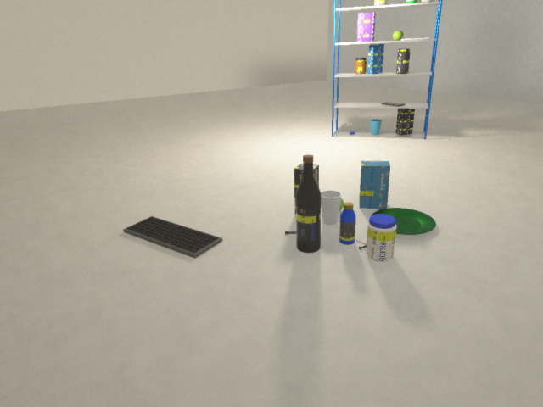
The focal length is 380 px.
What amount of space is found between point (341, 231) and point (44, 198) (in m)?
1.35

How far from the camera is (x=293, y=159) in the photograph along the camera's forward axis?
2127mm

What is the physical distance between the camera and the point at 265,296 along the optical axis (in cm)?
99.4

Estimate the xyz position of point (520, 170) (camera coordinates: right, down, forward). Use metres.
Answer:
(1.184, -0.159, 1.813)

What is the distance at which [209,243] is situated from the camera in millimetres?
1239

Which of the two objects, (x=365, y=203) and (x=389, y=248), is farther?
(x=365, y=203)

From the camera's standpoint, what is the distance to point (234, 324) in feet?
2.95

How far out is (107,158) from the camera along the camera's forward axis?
232.8 centimetres

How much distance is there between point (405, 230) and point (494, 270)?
30.0 centimetres

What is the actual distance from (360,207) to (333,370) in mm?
819

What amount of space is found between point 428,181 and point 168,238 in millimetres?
1168

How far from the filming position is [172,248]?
48.56 inches

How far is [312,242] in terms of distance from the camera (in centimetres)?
117.4

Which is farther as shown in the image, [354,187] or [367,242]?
[354,187]

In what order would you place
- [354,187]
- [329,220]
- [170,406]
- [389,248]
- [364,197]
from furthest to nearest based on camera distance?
[354,187], [364,197], [329,220], [389,248], [170,406]

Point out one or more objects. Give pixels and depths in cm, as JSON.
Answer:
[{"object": "jar", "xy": [381, 237], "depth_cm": 108.7}, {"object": "box", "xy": [374, 184], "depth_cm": 143.5}, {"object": "bottle", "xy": [308, 209], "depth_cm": 113.0}, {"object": "keyboard", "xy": [173, 236], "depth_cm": 129.0}]

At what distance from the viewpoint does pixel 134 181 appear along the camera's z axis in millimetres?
1892

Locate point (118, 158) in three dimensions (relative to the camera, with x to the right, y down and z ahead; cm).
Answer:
(-92.4, -26.9, 229.9)
